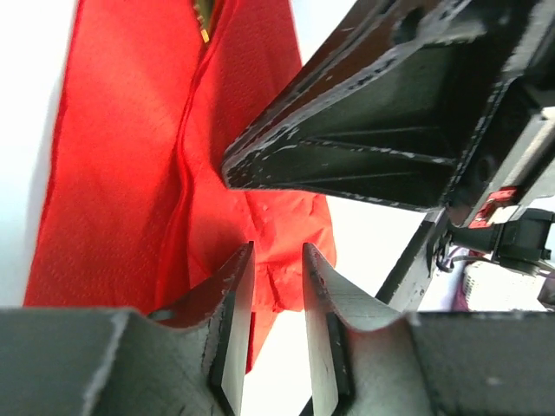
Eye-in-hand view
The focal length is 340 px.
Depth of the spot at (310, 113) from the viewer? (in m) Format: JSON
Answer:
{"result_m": 0.104}
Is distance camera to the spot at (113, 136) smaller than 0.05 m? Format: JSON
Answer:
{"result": false}
